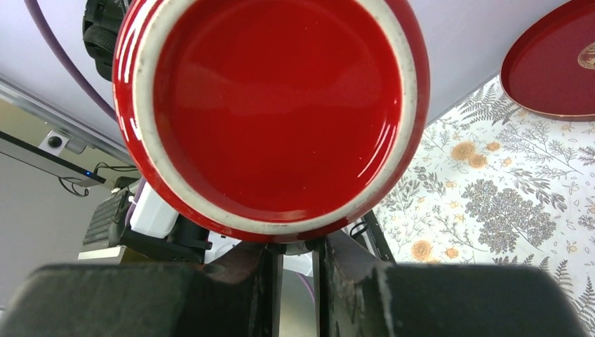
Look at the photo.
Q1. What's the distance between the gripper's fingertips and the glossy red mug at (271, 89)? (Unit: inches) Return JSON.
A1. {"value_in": 3.0}

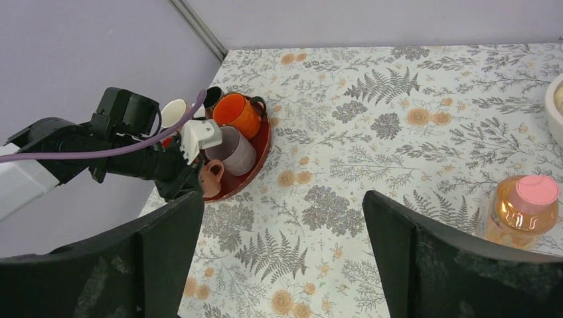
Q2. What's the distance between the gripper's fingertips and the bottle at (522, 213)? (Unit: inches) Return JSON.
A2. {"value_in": 10.4}

